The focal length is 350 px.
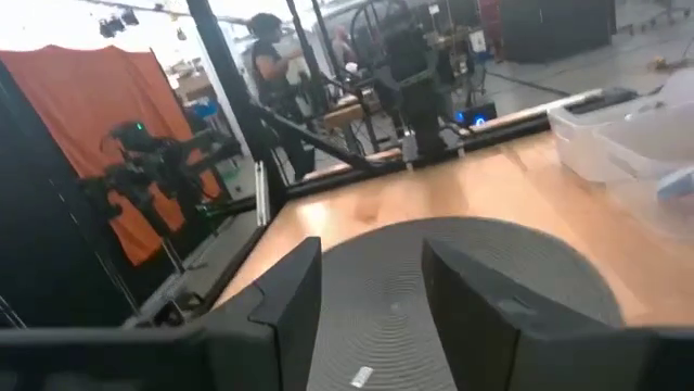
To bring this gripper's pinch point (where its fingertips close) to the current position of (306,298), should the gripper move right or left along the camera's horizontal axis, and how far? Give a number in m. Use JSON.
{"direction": "left", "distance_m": 0.019}

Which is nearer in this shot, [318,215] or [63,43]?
[318,215]

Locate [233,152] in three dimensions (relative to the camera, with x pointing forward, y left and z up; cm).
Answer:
(103.5, 33.4, 12.0)

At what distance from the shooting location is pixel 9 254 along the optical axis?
160.6 centimetres

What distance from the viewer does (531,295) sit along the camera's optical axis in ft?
0.223

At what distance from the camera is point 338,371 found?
0.313m

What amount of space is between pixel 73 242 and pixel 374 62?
2114 millimetres

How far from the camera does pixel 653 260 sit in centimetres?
31.1

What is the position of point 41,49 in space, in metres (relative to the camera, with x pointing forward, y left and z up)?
(2.137, 1.884, 0.887)

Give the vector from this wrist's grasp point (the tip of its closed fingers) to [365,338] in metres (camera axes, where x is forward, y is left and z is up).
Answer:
(0.230, -0.009, -0.123)

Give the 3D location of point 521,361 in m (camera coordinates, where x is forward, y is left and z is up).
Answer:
(0.060, -0.030, -0.029)

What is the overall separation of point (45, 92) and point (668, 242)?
2.778m

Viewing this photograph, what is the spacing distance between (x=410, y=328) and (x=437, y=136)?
1.564 ft

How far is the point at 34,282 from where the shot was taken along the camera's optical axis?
166.6 centimetres

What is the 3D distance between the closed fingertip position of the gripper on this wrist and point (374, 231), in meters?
0.427

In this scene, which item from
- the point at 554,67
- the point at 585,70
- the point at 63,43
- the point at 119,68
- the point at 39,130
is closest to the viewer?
the point at 39,130

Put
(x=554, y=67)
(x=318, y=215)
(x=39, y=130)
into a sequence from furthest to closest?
(x=554, y=67)
(x=39, y=130)
(x=318, y=215)

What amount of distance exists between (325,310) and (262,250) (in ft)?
0.851

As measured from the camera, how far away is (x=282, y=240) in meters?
0.631

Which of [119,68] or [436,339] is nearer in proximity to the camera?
[436,339]

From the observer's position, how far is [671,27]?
14.630 feet

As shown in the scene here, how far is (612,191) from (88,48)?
3197 mm

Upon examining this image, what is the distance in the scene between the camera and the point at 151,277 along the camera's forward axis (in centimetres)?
236.5

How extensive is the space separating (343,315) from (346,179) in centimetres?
44.2

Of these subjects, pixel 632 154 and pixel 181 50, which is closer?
pixel 632 154

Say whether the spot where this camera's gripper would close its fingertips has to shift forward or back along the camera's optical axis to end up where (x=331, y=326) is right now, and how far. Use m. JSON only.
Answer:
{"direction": "forward", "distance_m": 0.263}

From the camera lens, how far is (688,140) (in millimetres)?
396
